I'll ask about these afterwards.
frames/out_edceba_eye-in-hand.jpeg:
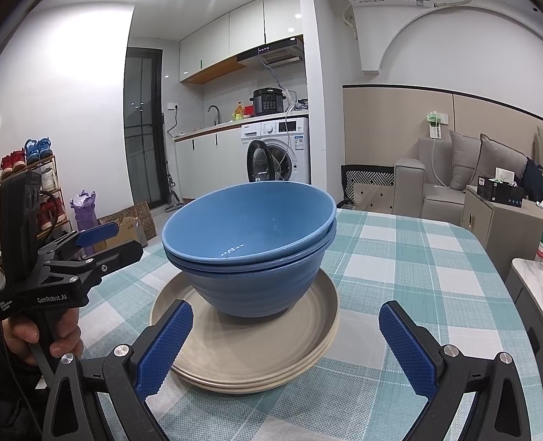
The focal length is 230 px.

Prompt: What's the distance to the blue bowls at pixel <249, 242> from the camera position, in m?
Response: The image puts the blue bowls at pixel <249, 242> at a depth of 0.281 m.

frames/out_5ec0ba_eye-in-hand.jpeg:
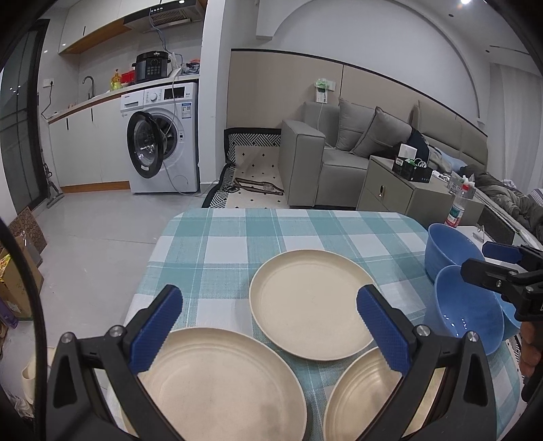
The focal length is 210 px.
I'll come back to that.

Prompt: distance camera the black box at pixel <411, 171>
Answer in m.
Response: The image puts the black box at pixel <411, 171> at a depth of 0.705 m.

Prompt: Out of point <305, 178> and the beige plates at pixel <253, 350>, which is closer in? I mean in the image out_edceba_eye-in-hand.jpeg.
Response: Weighing point <305, 178> against the beige plates at pixel <253, 350> for camera distance, the nearer is the beige plates at pixel <253, 350>.

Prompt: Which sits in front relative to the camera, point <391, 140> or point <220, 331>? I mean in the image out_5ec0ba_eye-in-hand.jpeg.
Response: Of point <391, 140> and point <220, 331>, the lower depth value goes to point <220, 331>.

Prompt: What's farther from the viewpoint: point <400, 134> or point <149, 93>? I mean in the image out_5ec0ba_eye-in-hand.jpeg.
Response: Of point <400, 134> and point <149, 93>, the camera is farther from point <400, 134>.

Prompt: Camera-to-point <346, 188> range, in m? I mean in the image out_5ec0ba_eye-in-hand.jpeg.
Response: The distance from the camera to point <346, 188> comes out to 1.329 m.

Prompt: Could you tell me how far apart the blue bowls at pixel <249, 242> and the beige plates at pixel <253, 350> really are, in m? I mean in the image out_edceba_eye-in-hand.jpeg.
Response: A straight line from the blue bowls at pixel <249, 242> to the beige plates at pixel <253, 350> would be 0.132 m long.

